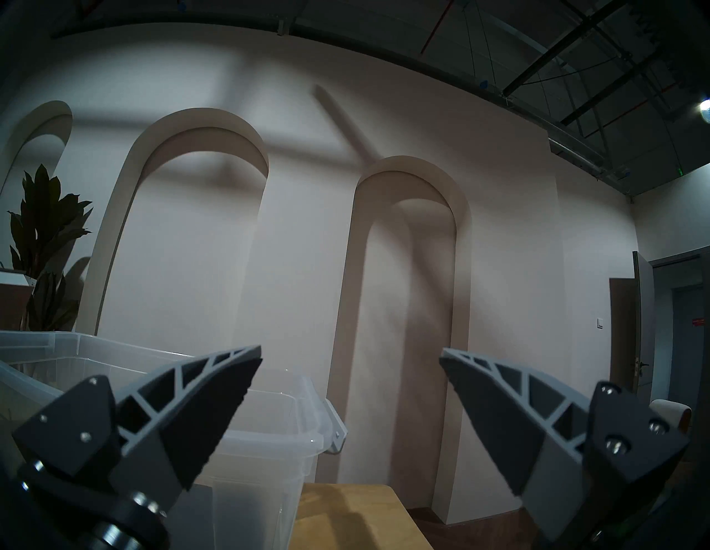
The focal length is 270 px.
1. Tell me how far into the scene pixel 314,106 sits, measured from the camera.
Approximately 1.6 m.
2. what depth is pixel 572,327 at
Depth: 2.0 m.
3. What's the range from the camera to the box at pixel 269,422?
That's 0.4 m.
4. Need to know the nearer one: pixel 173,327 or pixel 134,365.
I'd say pixel 134,365.
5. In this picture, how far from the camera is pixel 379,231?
I'd say 1.7 m.
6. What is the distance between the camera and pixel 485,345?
Roughly 1.6 m.
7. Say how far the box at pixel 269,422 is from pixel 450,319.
1.6 m or so.
